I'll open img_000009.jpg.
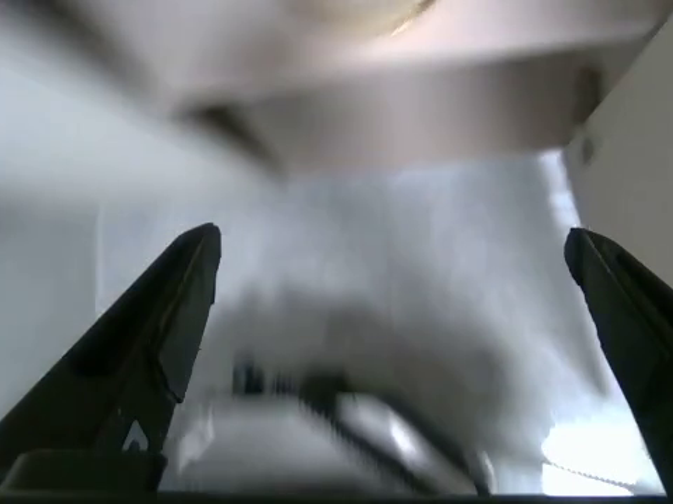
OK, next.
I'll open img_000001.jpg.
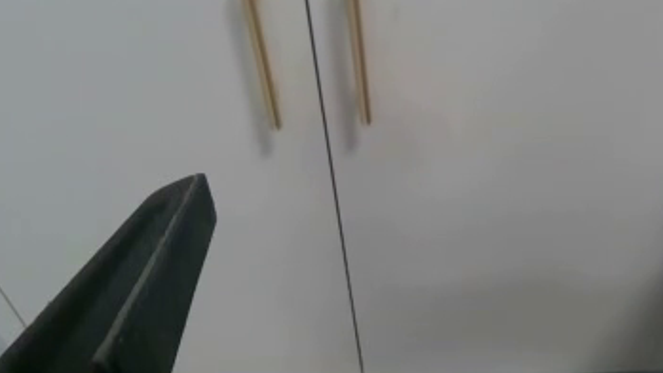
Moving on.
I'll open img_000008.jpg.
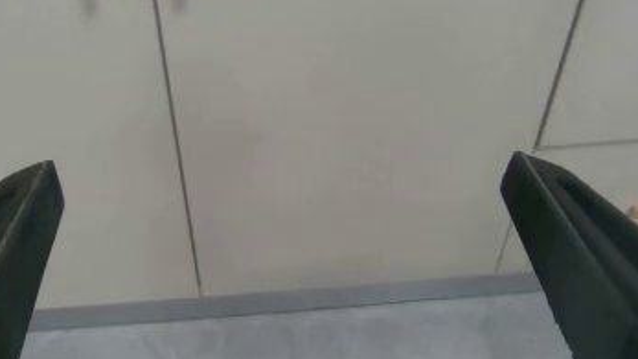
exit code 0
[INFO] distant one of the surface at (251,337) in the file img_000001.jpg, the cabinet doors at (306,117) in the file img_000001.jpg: the surface at (251,337) in the file img_000001.jpg
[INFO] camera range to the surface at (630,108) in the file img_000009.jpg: 35.2 centimeters
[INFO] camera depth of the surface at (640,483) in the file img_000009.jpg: 63.6 centimeters
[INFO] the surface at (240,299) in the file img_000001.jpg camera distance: 71.7 centimeters
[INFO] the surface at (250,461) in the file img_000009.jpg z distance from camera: 54.7 centimeters
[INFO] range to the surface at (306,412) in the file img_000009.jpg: 52.4 centimeters
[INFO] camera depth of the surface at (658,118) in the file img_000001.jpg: 55.9 centimeters
